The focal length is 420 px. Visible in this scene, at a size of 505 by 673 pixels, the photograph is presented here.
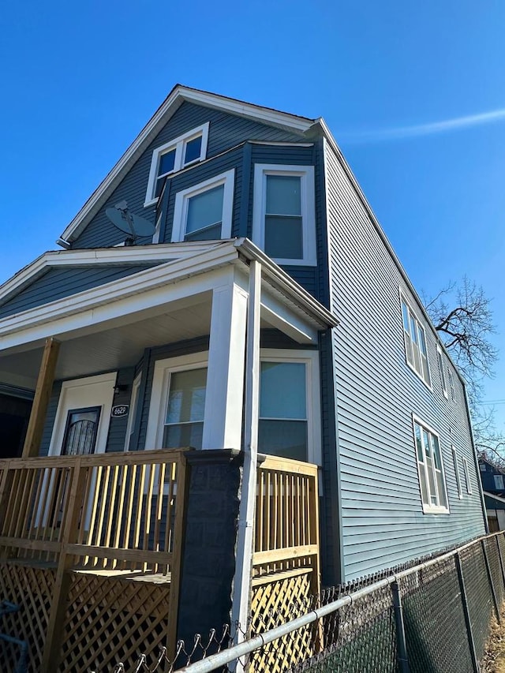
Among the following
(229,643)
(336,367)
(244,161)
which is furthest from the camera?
(244,161)

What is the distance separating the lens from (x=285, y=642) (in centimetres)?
351

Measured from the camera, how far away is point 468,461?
55.2 feet

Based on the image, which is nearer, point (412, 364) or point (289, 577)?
point (289, 577)

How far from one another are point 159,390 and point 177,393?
299mm

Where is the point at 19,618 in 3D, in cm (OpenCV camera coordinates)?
(-220, 266, 399)

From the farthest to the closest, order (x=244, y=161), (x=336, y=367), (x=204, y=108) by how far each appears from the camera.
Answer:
(x=204, y=108), (x=244, y=161), (x=336, y=367)

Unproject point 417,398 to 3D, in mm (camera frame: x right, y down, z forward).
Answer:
(4159, 1576, 10664)

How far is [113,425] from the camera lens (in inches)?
293

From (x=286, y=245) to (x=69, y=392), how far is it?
17.2 feet

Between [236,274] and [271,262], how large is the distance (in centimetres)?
42

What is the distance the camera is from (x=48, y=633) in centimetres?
362

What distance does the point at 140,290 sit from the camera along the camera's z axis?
4.80m

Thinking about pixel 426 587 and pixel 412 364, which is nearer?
pixel 426 587

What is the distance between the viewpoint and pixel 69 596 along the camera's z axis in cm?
378

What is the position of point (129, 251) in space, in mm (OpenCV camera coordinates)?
(-1506, -1039, 5145)

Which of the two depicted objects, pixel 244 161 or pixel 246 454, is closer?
pixel 246 454

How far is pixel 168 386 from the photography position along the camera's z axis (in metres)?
6.46

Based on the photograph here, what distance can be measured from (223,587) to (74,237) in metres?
10.7

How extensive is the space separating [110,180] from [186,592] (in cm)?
1031

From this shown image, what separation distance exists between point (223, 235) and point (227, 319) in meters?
3.46

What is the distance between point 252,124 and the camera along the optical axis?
28.5 ft

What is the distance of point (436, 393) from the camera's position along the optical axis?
1330cm
